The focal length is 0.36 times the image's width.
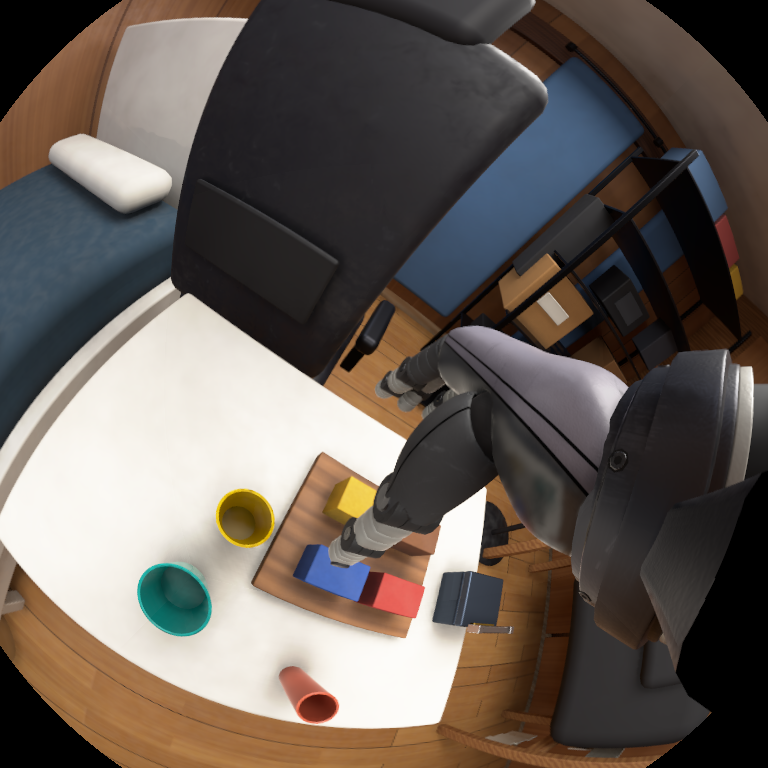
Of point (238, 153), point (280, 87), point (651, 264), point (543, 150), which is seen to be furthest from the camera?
point (543, 150)

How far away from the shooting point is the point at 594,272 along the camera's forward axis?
1.41 m

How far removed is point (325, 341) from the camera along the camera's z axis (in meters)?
0.53

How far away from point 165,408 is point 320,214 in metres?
0.34

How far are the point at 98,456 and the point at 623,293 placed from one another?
6.118 ft

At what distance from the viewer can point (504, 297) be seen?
1.30 m

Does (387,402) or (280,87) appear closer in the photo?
(280,87)

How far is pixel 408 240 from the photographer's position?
14.11 inches

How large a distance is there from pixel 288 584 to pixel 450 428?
0.30 m

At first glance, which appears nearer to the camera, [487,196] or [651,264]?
[651,264]

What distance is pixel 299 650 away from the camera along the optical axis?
217mm

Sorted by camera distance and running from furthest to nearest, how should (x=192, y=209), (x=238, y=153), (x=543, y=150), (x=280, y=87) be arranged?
1. (x=543, y=150)
2. (x=192, y=209)
3. (x=238, y=153)
4. (x=280, y=87)

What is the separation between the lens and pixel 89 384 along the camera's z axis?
0.731ft

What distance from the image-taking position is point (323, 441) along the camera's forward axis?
39.8cm

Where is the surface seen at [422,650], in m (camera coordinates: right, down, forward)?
(0.058, 0.402, 0.284)

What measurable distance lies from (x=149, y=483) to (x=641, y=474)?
15.18 inches

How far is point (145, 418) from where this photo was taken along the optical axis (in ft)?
0.86

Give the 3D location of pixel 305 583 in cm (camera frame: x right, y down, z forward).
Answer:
(-9.1, 23.1, 25.8)

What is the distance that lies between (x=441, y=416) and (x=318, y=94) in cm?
42.8

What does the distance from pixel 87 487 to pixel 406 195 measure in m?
0.54

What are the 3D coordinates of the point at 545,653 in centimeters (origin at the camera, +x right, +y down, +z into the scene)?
(116.1, 193.7, 108.8)

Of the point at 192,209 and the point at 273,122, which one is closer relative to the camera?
the point at 273,122

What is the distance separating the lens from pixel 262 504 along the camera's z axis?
238 millimetres
